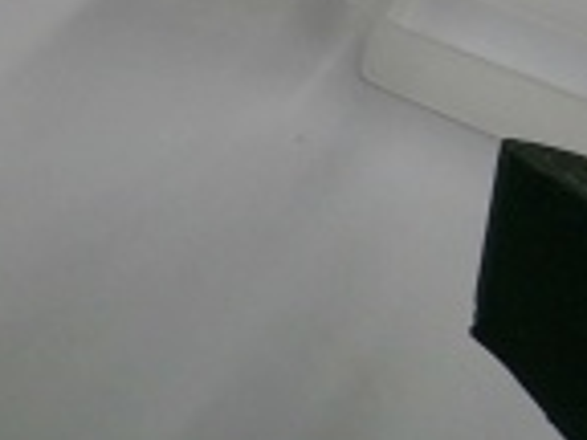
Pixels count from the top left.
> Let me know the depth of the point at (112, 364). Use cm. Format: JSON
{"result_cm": 16.0}
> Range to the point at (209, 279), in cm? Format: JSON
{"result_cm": 17.4}
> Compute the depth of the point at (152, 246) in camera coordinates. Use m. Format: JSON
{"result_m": 0.175}
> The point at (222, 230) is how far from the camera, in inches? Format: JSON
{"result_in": 7.1}
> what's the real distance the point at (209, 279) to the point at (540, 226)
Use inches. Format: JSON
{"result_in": 3.4}
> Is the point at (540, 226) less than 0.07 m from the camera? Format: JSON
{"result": false}
